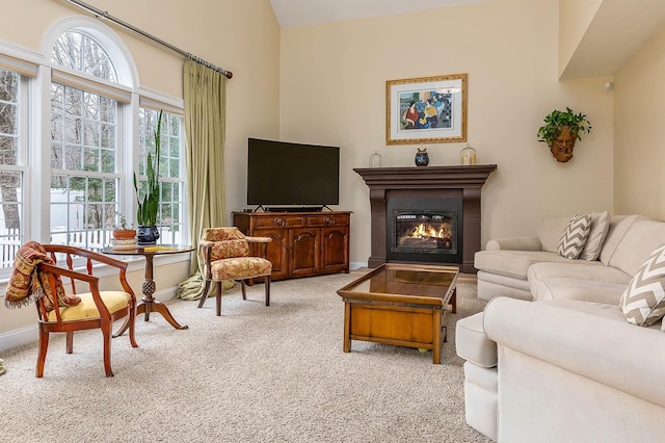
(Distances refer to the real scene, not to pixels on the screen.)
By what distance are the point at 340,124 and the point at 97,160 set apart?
3.49m

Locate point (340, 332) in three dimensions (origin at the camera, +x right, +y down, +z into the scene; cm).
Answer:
(6, 85, 329)

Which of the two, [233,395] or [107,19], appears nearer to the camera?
[233,395]

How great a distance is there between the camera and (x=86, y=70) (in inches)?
143

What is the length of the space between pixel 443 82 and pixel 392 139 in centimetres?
101

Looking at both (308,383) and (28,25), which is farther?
(28,25)

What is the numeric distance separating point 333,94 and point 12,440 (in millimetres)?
5526

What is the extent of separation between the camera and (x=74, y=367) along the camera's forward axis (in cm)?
255

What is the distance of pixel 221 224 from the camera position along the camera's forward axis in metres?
4.95

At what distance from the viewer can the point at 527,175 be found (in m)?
5.54

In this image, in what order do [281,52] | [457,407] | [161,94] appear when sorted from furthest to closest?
1. [281,52]
2. [161,94]
3. [457,407]

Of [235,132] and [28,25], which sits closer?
[28,25]

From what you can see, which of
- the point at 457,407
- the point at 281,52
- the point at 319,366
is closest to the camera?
the point at 457,407

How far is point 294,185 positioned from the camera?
5.77 meters

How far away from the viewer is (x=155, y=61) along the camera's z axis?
4.14 meters

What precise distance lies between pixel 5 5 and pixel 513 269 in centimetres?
442

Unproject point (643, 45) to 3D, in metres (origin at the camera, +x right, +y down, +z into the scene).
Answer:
(3.00, -1.70, 4.15)

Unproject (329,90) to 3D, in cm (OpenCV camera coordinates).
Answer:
(-4, -193, 638)

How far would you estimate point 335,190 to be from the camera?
6.12m

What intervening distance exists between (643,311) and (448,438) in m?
0.90

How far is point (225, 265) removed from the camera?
3801 mm

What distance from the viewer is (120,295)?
2.70 metres

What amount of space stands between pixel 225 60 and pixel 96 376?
3.93 meters
